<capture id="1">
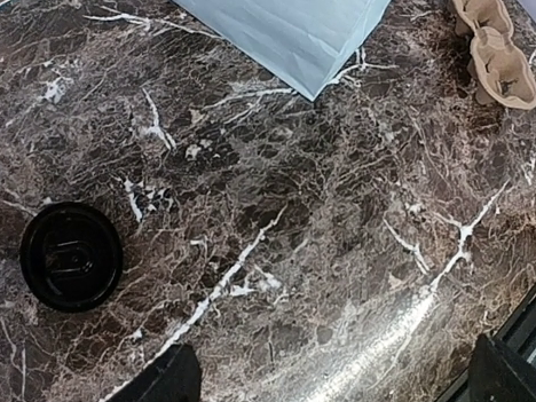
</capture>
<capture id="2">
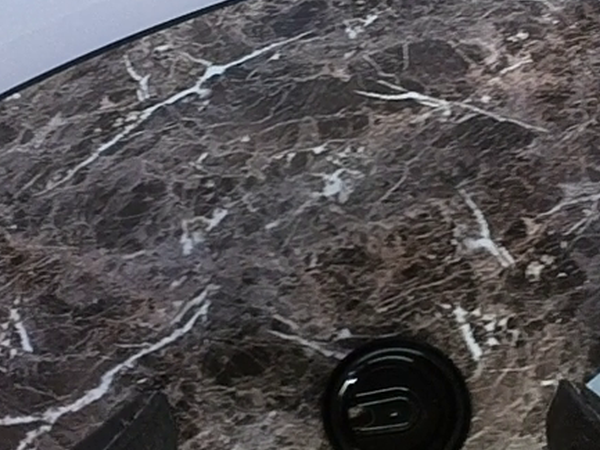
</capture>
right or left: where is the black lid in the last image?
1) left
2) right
2
